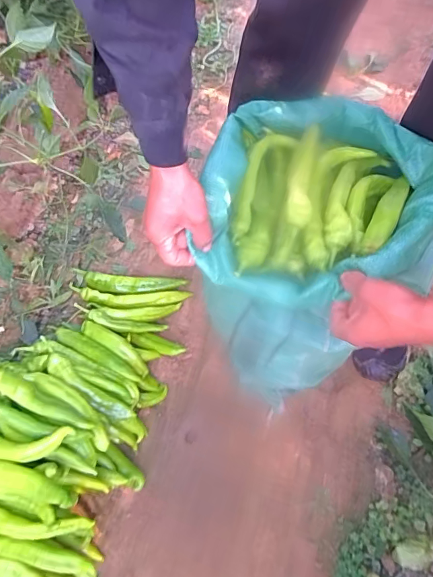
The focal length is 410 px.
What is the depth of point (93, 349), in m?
0.797
